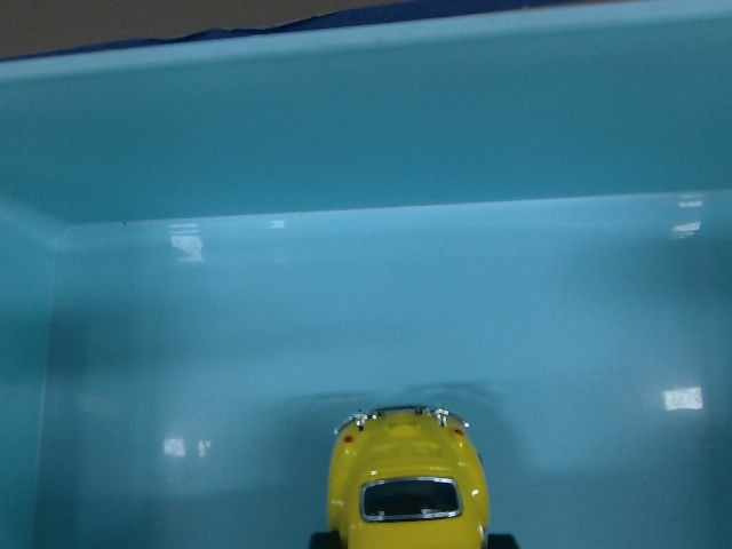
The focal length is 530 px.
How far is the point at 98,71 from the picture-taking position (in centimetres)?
11.9

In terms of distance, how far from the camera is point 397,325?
0.204 metres

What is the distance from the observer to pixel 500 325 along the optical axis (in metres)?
0.200

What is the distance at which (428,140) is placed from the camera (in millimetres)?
157

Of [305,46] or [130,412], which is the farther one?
[130,412]

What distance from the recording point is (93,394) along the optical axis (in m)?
0.213

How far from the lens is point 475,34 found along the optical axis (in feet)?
0.362

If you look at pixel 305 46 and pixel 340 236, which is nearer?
pixel 305 46

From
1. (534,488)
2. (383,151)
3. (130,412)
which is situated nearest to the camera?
(383,151)

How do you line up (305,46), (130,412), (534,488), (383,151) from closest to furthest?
(305,46)
(383,151)
(534,488)
(130,412)

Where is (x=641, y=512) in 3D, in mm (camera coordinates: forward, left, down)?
(185, -97, 85)

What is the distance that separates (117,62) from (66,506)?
0.582 feet

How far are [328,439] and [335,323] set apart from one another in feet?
0.145

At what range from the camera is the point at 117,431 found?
8.25 inches

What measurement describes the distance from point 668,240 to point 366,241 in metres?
0.114

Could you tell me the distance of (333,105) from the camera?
13.7cm

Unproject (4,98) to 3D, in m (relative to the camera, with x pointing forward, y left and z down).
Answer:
(0.129, 0.089, -0.043)

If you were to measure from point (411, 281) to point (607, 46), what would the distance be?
0.111 meters

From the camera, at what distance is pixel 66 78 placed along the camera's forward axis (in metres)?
0.121

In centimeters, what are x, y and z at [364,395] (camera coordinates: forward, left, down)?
(20.1, 0.1, 4.7)

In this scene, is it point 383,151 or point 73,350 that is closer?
point 383,151

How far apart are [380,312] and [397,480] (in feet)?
0.265

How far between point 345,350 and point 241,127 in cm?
9.5
